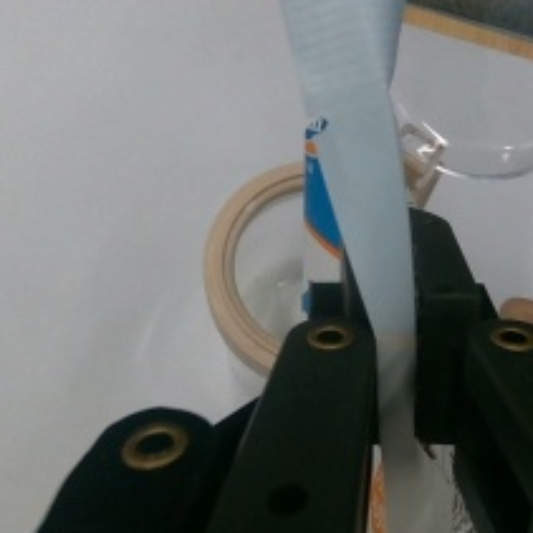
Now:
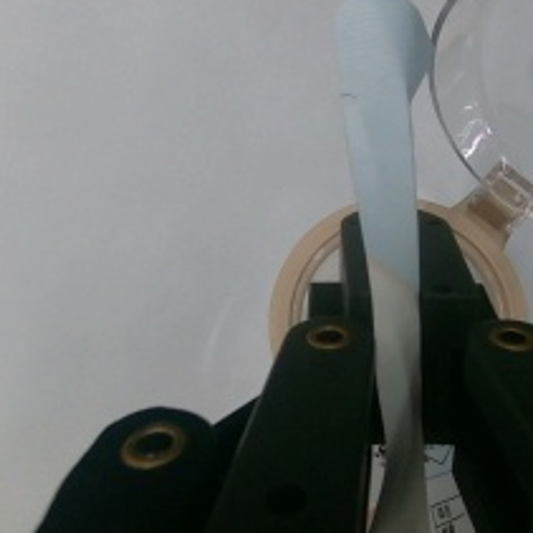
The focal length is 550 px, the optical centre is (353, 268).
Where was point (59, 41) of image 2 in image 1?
[7, 70]
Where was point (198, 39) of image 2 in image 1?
[142, 71]
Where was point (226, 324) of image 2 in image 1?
[163, 321]
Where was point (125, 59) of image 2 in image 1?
[71, 86]
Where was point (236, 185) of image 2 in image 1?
[175, 195]
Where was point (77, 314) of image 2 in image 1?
[10, 315]
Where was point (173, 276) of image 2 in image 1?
[111, 277]
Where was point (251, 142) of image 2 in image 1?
[190, 158]
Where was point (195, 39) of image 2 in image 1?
[139, 71]
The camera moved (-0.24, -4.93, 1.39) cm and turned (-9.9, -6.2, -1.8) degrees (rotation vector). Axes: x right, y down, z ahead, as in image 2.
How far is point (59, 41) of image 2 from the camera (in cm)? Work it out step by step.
In image 1: (7, 70)
Lens distortion: small
Corrected for the turn = (7, 70) rotated by (9.9, 6.2, 1.8) degrees = (69, -40)
Shift in y = -40 - 41 = -81 px
Pixels from centre = -40 - 268 = -308 px
Depth = (focal length · move down - pixels from centre · move ahead) / shift = (550 · (-4.93) - (-308) · 1.39) / (-81) = (-2711.5 - (-428.12)) / (-81) = -2283.38 / (-81) = 28.2 cm
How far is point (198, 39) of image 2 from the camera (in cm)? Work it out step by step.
In image 1: (142, 71)
Lens distortion: small
Corrected for the turn = (142, 71) rotated by (9.9, 6.2, 1.8) degrees = (202, -41)
Shift in y = -41 - 39 = -80 px
Pixels from centre = -41 - 268 = -309 px
Depth = (focal length · move down - pixels from centre · move ahead) / shift = (550 · (-4.93) - (-309) · 1.39) / (-80) = (-2711.5 - (-429.51)) / (-80) = -2281.99 / (-80) = 28.5 cm
